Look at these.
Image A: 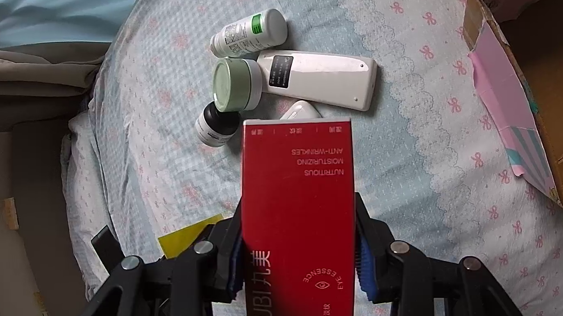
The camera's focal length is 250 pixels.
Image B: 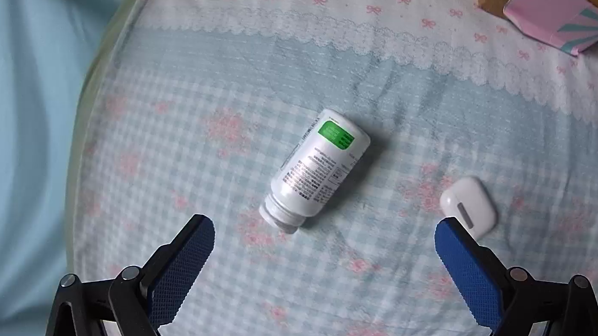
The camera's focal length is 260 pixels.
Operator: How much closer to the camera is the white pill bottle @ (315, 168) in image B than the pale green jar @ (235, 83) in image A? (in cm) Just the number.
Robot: 10.0
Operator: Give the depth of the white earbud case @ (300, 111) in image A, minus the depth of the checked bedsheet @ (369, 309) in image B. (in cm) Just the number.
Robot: 8.3
